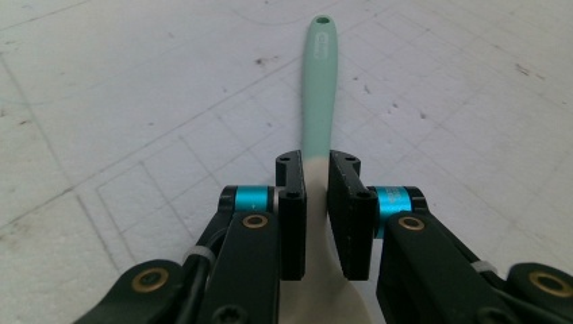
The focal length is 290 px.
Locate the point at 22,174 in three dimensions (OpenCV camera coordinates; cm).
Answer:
(-10.9, 0.6, 12.0)

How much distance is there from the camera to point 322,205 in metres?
0.10

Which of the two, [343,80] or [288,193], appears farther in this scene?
[343,80]

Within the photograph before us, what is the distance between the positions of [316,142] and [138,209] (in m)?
0.07

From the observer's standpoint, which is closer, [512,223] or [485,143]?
[512,223]

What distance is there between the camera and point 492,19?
18.7cm

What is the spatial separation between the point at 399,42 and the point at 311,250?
14.0 centimetres

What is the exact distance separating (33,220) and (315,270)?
107 millimetres

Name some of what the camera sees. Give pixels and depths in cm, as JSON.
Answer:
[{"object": "mint-green spatula", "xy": [320, 88], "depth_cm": 13.9}]

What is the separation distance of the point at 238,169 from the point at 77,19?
14.7cm

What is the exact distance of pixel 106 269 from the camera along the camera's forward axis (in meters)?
0.10

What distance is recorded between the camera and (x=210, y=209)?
0.11m

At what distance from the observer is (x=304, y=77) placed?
0.489 feet

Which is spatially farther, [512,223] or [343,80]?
[343,80]

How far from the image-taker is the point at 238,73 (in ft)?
0.51

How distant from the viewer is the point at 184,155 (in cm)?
12.7

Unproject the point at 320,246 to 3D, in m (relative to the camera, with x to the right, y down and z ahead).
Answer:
(0.011, 0.027, 0.092)

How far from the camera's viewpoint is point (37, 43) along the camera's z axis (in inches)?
6.41
